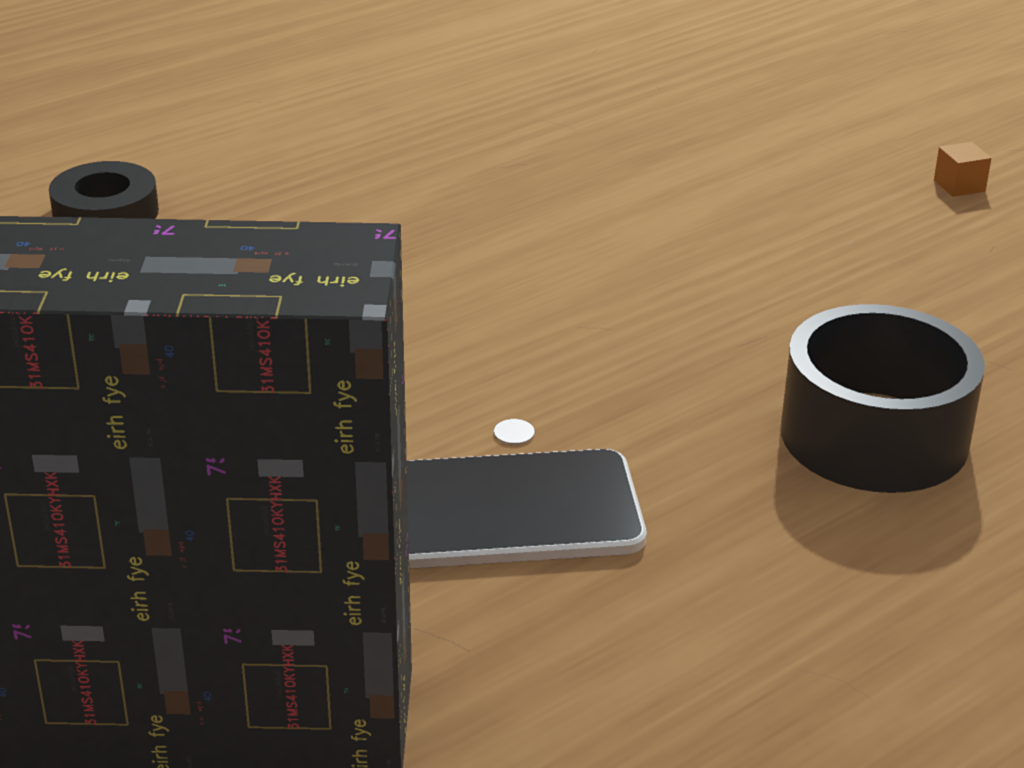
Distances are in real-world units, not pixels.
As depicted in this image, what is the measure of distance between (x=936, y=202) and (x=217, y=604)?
606mm

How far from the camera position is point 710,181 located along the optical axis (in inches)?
43.77

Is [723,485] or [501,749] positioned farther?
[723,485]

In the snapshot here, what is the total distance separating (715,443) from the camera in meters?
0.88

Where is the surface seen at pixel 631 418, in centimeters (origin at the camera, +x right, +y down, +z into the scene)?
(5.9, 1.7, 89.9)

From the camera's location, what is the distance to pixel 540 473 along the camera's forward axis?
2.778 feet

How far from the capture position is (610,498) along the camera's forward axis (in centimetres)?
83.1

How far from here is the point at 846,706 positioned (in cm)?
73.2

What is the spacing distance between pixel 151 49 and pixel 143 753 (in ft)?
2.30

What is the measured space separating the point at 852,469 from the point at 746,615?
0.11 m

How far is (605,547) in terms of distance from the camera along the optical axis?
31.69 inches

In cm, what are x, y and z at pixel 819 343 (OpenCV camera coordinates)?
(15.1, -2.0, 89.0)

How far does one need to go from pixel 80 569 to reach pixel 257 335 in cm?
12.1

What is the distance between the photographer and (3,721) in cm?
67.8

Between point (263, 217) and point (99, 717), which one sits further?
point (263, 217)

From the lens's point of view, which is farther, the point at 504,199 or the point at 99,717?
the point at 504,199

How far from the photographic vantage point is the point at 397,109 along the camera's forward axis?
119.1 centimetres
